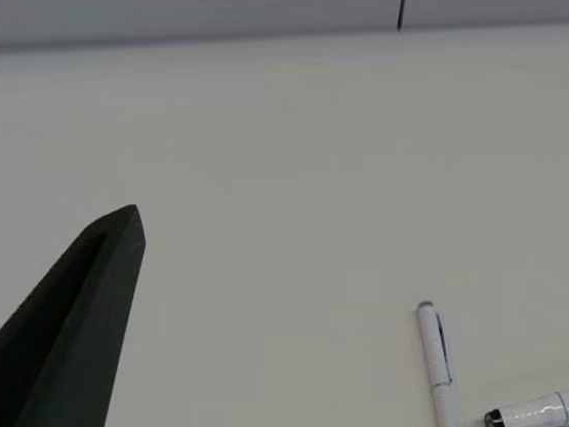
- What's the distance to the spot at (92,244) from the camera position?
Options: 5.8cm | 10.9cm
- 10.9cm
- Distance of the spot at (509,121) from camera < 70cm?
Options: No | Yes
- Yes
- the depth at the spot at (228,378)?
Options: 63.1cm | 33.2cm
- 33.2cm
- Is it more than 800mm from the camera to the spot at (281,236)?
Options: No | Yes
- No
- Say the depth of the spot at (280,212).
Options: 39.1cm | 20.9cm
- 39.1cm
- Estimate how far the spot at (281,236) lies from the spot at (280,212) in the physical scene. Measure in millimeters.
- 17mm
